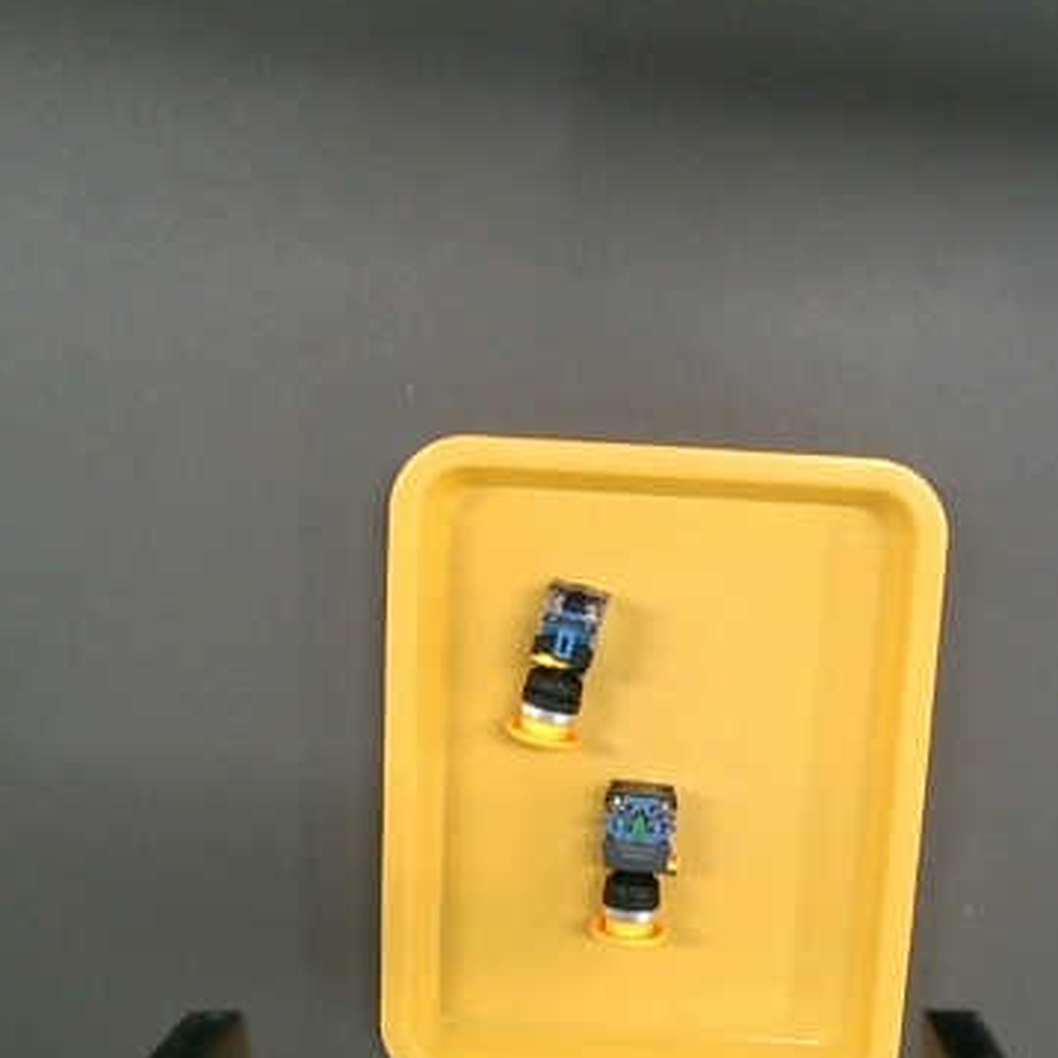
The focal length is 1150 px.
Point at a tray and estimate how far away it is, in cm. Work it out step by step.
Position in the image: (758, 681)
Edge pixels: (386, 760), (923, 790)
Span in pixels = √((923 - 386)² + (790 - 760)²) = 538 px
True span ≈ 26.5 cm
Depth = focal length × true span / span in pixels = 1150 × 26.5 / 538 = 56.6 cm
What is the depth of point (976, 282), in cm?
55.4
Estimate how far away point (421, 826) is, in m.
0.577
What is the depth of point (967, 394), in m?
0.562
